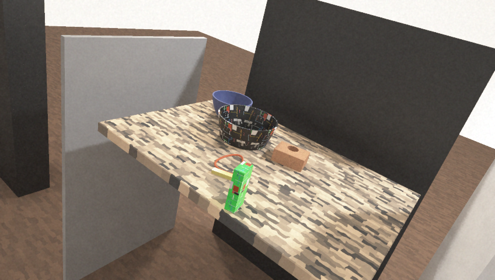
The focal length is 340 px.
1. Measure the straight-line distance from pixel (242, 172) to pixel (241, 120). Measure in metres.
0.45
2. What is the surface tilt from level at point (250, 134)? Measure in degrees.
76
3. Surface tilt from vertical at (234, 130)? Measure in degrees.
14
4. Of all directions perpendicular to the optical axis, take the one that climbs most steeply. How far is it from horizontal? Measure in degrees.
65
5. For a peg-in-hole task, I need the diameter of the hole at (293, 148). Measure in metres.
0.03
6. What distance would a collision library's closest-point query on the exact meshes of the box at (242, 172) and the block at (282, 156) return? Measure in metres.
0.24
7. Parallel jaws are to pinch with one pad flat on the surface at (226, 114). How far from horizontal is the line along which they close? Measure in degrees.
14
